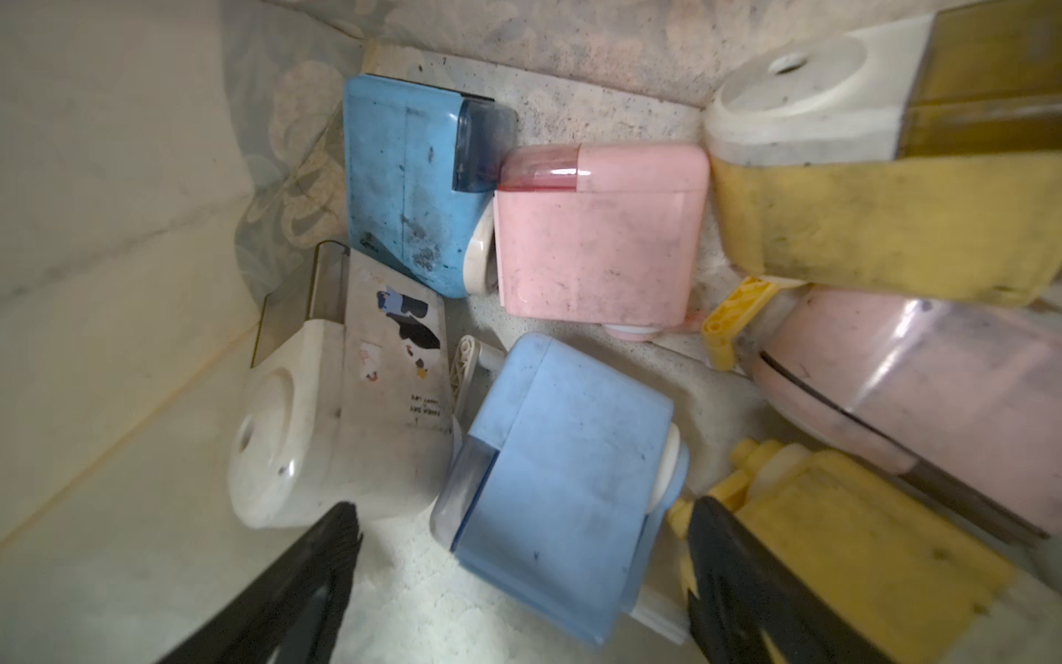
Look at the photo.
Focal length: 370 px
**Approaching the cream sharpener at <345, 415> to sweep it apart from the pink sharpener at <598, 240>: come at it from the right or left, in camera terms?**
right

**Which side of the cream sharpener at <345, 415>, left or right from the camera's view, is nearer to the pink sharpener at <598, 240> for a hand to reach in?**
right

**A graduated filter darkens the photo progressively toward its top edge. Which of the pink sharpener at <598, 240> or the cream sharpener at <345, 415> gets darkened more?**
the pink sharpener

